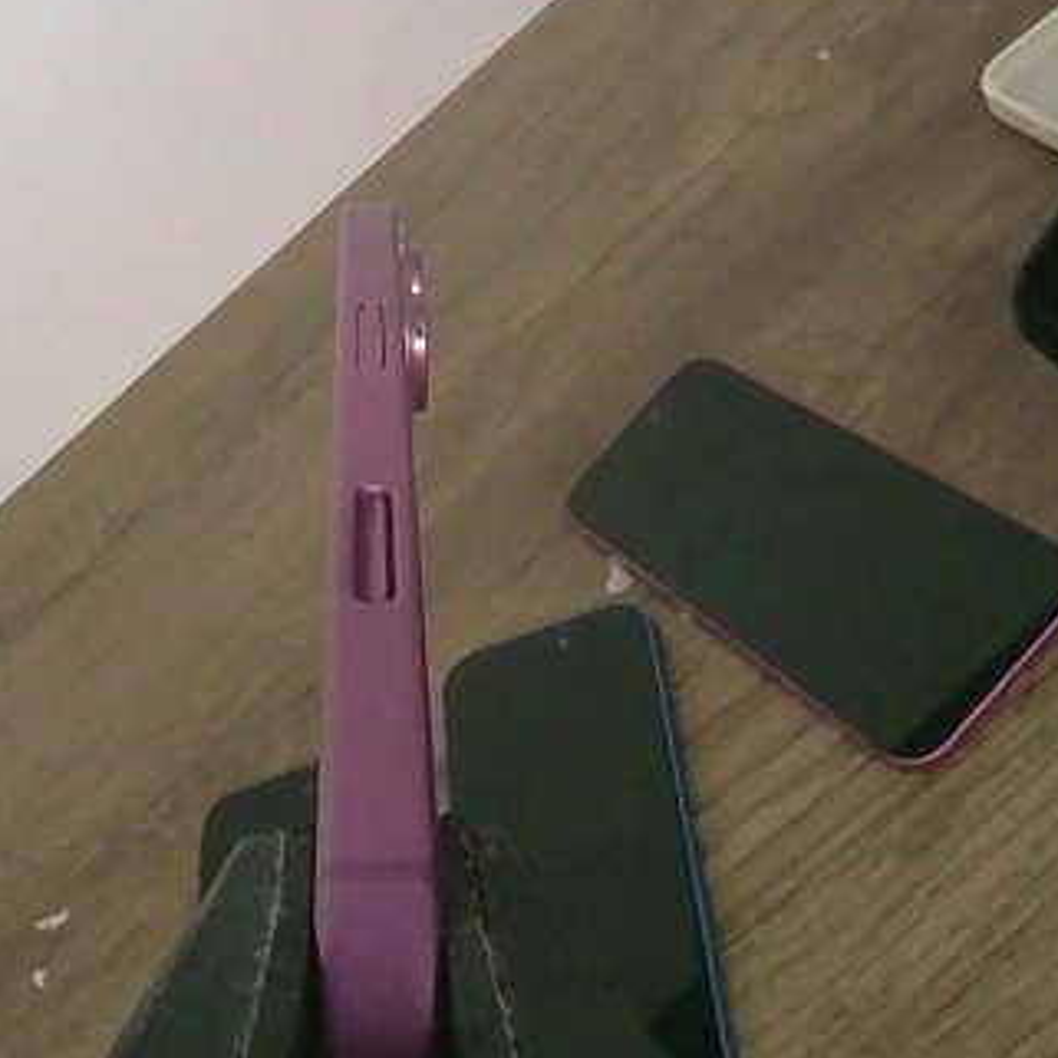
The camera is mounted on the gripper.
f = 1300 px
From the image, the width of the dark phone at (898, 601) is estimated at 0.07 meters.
